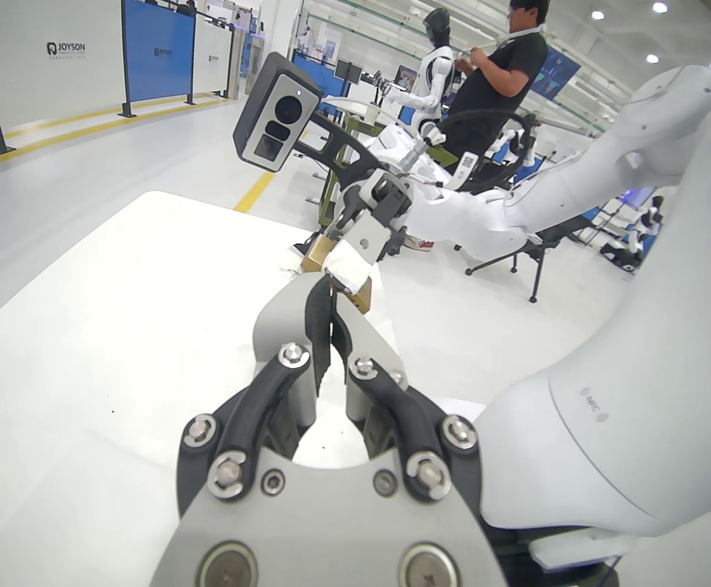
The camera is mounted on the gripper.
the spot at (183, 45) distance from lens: 296 cm
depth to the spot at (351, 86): 414 cm
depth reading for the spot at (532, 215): 44 cm
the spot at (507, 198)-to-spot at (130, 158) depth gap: 151 cm
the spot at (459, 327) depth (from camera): 171 cm
